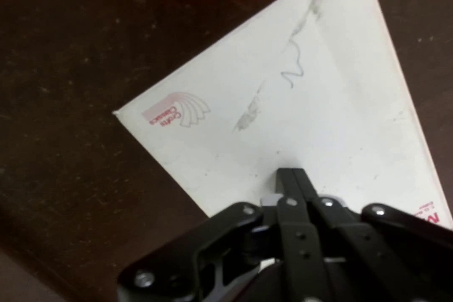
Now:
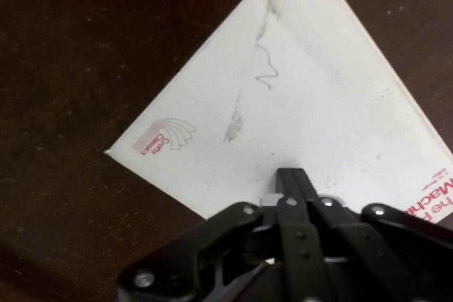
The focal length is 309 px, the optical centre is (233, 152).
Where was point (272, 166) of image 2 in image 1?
[273, 164]
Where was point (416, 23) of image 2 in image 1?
[442, 57]
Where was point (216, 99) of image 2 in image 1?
[238, 83]
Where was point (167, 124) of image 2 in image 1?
[183, 98]
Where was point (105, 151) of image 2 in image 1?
[114, 112]
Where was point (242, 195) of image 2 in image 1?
[239, 187]
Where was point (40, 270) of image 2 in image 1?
[11, 218]
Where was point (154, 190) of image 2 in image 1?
[151, 161]
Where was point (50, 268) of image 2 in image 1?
[22, 219]
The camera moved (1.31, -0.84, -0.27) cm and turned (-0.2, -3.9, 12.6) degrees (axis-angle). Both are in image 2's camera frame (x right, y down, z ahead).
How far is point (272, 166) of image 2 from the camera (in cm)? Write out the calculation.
In image 1: (273, 164)
Lens distortion: small
With the camera's turn undone = (273, 164) rotated by (0.2, 3.9, -12.6) degrees = (296, 152)
Parallax in x = 296 - 272 = 24 px
Pixels from centre = 296 - 233 = 63 px
Depth = (focal length × move right - pixels from centre × move ahead) / parallax = (309 × 1.31 - 63 × (-0.27)) / 24 = (404.79 - (-17.01)) / 24 = 421.8 / 24 = 17.6 cm
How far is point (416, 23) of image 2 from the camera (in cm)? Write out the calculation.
In image 1: (442, 57)
Lens distortion: small
With the camera's turn undone = (442, 57) rotated by (0.2, 3.9, -12.6) degrees = (447, 3)
Parallax in x = 447 - 416 = 31 px
Pixels from centre = 447 - 233 = 214 px
Depth = (focal length × move right - pixels from centre × move ahead) / parallax = (309 × 1.31 - 214 × (-0.27)) / 31 = (404.79 - (-57.78)) / 31 = 462.57 / 31 = 14.9 cm
